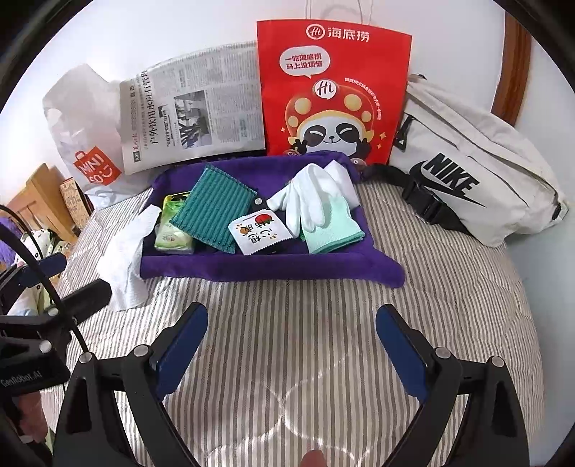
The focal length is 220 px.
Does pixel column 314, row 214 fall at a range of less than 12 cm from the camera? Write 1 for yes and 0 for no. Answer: 0
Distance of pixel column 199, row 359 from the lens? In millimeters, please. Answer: 203 mm
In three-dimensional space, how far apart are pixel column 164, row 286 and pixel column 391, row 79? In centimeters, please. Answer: 44.6 cm
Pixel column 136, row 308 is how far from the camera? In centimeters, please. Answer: 23.7 cm
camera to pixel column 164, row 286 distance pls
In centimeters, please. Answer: 25.7 cm
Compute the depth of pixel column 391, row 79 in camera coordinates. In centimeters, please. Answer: 24.4 cm
